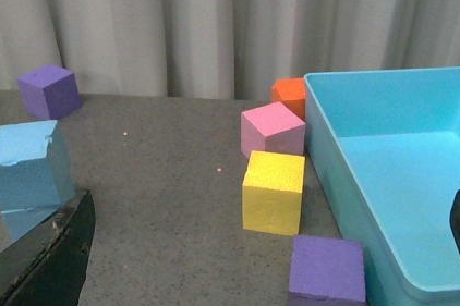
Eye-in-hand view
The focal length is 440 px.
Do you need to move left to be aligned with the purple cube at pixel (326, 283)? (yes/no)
No.
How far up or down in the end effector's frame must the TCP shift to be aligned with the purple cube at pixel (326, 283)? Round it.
Go 9 in down.
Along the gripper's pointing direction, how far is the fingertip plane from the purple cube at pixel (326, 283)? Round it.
About 6 in, forward only.
